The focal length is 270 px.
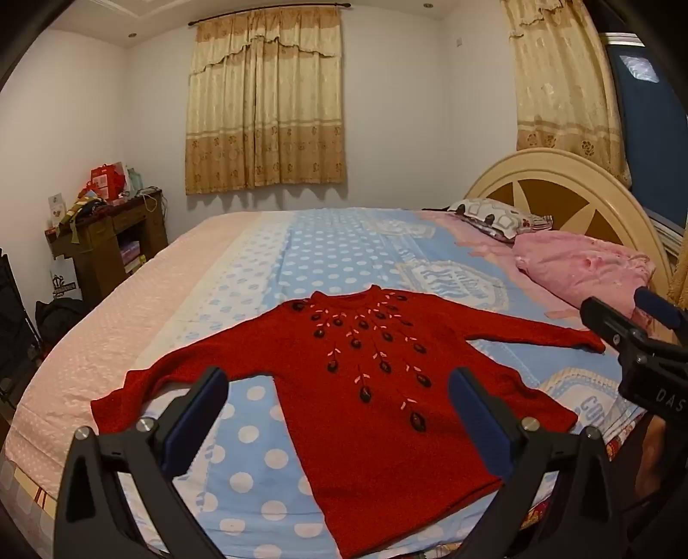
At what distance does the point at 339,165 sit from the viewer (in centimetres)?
217.1

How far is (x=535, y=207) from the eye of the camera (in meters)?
1.12

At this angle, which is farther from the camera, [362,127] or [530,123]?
[362,127]

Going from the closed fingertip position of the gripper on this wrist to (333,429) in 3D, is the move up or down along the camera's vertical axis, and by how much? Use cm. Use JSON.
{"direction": "down", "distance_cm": 15.0}

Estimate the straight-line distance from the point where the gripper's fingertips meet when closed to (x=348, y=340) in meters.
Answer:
0.36

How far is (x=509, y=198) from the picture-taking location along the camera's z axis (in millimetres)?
1339

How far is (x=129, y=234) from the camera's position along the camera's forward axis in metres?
1.81

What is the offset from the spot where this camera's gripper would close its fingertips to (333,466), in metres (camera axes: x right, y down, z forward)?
(-0.003, 0.181, 0.147)

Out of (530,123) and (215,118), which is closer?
(530,123)

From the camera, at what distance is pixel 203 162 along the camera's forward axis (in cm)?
201.2

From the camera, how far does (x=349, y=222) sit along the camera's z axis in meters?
1.28

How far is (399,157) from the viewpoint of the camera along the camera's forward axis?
220.6 cm

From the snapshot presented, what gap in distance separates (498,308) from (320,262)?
548 mm

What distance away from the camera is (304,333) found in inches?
19.98

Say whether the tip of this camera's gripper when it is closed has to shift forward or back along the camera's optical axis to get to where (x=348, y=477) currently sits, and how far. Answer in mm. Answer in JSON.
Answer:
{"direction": "forward", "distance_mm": 132}

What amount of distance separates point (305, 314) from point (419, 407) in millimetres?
317

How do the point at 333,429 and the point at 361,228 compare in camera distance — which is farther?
the point at 361,228

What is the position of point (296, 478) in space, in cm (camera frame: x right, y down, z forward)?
(-5.0, 23.0, 26.5)

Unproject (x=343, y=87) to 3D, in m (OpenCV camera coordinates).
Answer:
(0.063, -1.894, 1.854)

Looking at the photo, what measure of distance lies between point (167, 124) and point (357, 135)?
192.2 centimetres

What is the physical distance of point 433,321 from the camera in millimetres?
526

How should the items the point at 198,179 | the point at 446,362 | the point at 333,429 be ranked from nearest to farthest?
the point at 333,429
the point at 446,362
the point at 198,179

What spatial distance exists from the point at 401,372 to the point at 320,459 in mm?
197

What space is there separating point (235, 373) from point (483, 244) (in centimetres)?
109.4

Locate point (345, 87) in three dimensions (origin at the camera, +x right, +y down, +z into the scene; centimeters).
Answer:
(8.7, -189.5, 185.5)

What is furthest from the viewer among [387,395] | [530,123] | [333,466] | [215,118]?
[215,118]

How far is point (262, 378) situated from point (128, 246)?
2.23 meters
